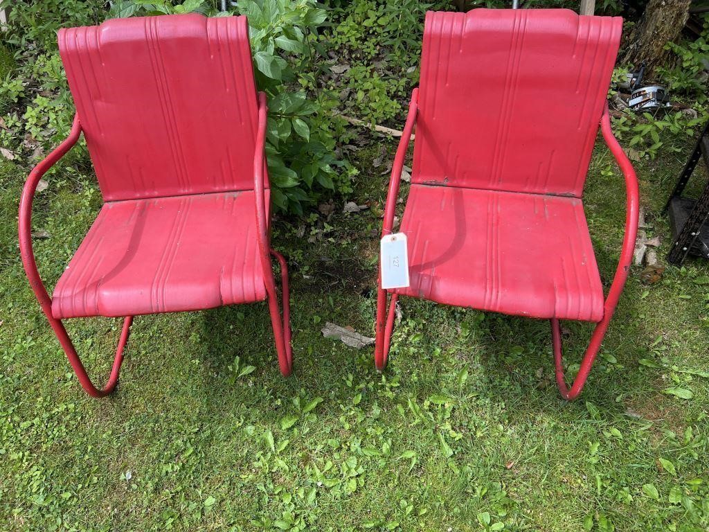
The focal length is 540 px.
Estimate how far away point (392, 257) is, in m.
1.755
